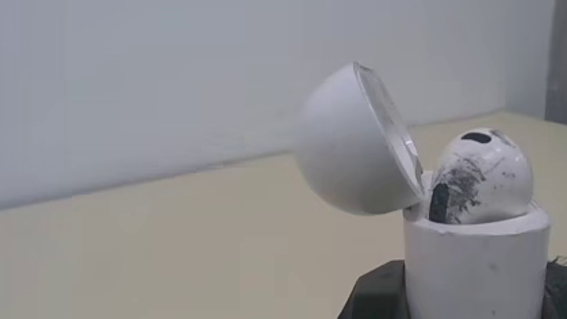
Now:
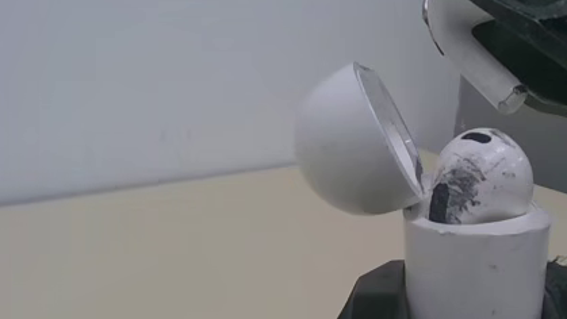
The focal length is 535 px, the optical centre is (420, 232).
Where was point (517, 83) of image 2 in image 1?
moved
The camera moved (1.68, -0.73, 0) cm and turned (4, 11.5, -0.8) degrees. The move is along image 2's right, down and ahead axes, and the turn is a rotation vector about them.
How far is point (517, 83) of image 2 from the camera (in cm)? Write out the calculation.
Same point in image 1: it moved, so can't triangulate
Estimated depth ≈ 8.4 cm
